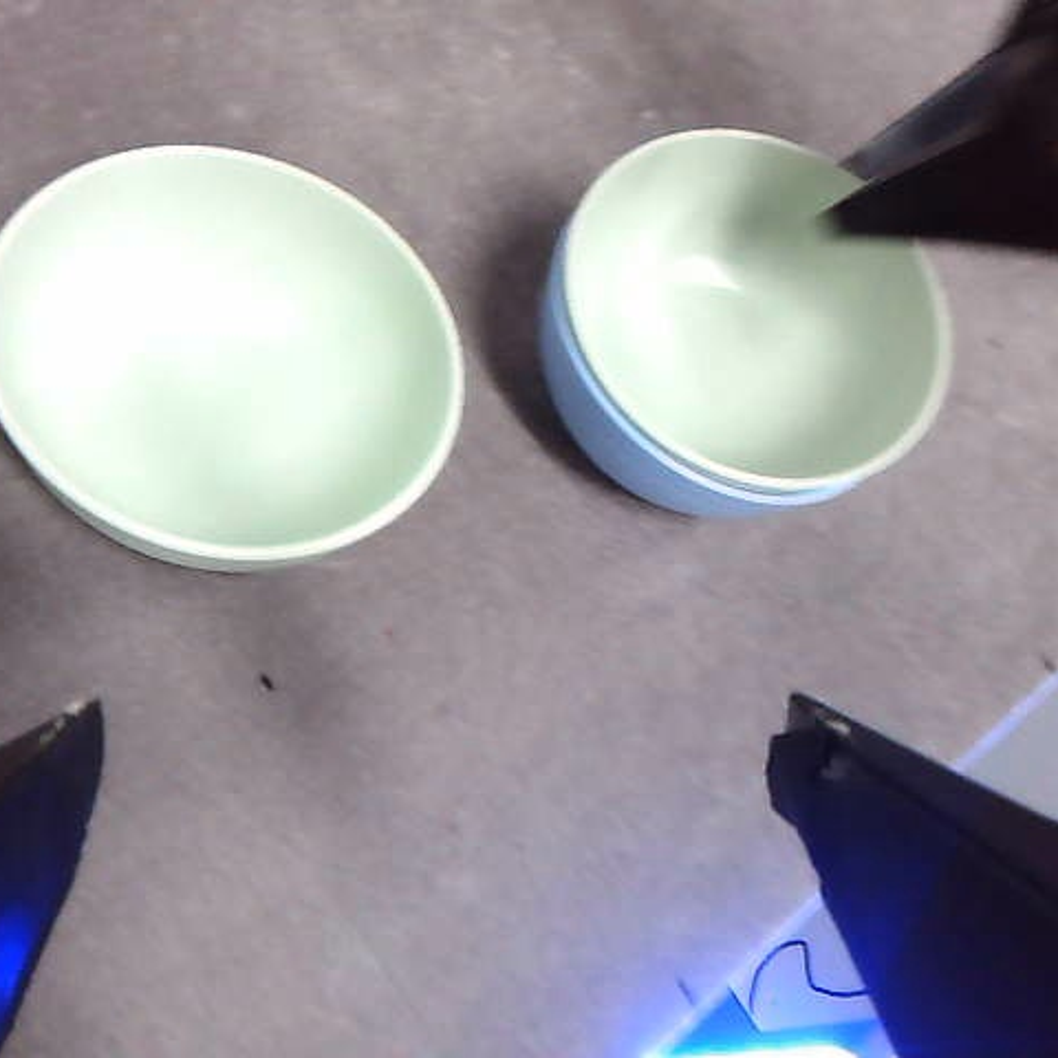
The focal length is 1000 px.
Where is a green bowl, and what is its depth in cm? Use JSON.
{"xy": [219, 358], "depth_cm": 34.1}
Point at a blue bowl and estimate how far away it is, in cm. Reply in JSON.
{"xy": [620, 450], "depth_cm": 34.5}
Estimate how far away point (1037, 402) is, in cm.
48.6
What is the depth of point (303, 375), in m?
0.344
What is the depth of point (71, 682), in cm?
29.3
